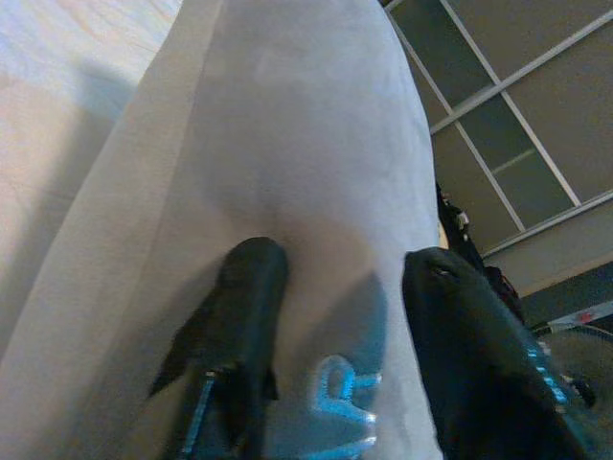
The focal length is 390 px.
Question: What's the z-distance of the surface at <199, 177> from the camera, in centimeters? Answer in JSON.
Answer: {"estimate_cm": 12.3}

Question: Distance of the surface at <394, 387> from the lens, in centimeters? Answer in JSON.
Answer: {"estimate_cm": 9.4}

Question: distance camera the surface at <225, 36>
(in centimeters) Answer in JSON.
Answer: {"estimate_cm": 14.9}

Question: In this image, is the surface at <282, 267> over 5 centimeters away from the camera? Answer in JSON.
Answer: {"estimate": true}

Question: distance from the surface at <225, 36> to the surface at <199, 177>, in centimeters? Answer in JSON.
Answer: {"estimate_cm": 6.3}

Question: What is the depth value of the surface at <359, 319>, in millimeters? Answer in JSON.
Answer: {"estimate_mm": 100}

